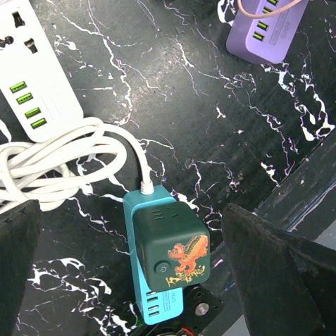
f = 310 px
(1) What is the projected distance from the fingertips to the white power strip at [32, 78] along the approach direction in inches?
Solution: Around 4.8 in to go.
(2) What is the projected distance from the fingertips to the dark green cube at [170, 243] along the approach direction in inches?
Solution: Around 1.2 in to go.
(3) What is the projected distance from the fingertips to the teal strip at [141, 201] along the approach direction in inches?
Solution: Around 3.5 in to go.
